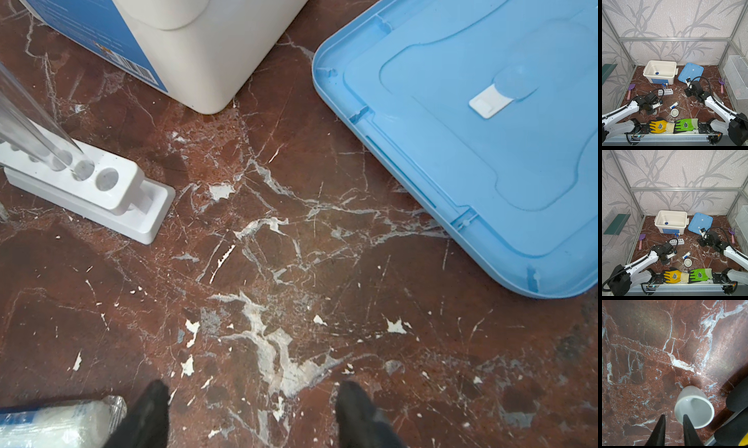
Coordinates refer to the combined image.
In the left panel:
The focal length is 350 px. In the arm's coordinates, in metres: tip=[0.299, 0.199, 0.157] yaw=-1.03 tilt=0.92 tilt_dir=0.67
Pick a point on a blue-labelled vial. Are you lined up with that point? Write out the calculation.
Blue-labelled vial: at (41, 431)
Where the gripper would land, going straight down: (282, 382)
Error right in the picture ≈ -0.143 m
Error up in the picture ≈ -0.023 m
Picture right, in the arm's axes = (cos(yaw), sin(yaw)) = (cos(-1.03), sin(-1.03)) = (0.515, -0.857)
Picture up, in the arm's axes = (-sin(yaw), cos(yaw)) = (0.857, 0.515)
Move = error right · picture right + error up · picture up = -0.143 · (0.515, -0.857) + (-0.023) · (0.857, 0.515) = (-0.093, 0.111) m
Target = tip + move = (0.299, 0.199) + (-0.093, 0.111) = (0.206, 0.310) m
Distance to move = √((-0.093)² + 0.111²) = 0.145 m
Lined up (within 0.02 m)? 0.145 ≥ 0.02, so no
